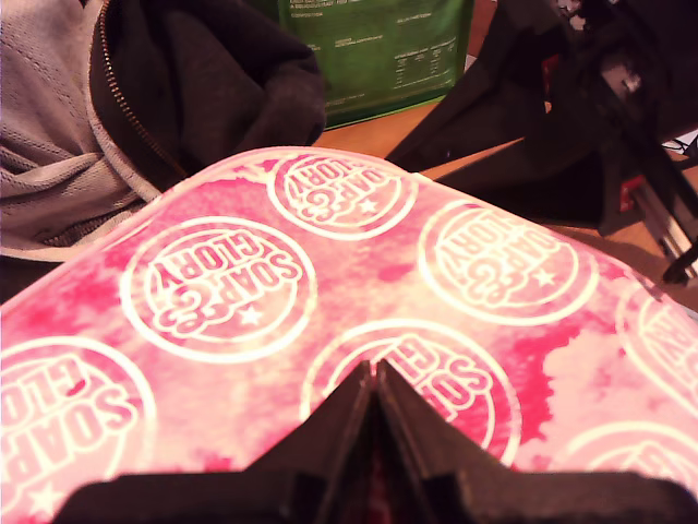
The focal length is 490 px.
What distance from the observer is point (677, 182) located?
172 millimetres

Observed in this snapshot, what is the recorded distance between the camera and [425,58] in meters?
0.396

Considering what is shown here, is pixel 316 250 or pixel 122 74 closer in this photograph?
pixel 316 250

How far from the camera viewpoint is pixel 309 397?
12.1 cm

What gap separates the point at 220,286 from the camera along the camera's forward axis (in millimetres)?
143

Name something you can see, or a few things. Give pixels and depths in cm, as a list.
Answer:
- lid (360, 274): 15.2 cm

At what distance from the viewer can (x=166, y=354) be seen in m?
0.126

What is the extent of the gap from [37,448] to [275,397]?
0.168ft

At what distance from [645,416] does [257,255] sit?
0.114 metres

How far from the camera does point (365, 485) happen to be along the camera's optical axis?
110 millimetres

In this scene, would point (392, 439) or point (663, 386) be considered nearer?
point (392, 439)

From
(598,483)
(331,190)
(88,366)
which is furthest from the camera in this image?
(331,190)

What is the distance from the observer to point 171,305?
5.37 inches

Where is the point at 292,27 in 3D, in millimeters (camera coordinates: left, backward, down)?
(42, -323, -156)

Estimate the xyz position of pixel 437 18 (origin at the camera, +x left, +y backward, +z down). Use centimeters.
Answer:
(-6.2, -37.8, -19.0)

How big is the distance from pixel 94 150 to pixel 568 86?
0.233 meters

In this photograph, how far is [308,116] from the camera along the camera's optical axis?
282 mm

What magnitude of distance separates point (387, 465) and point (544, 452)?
3.8 centimetres
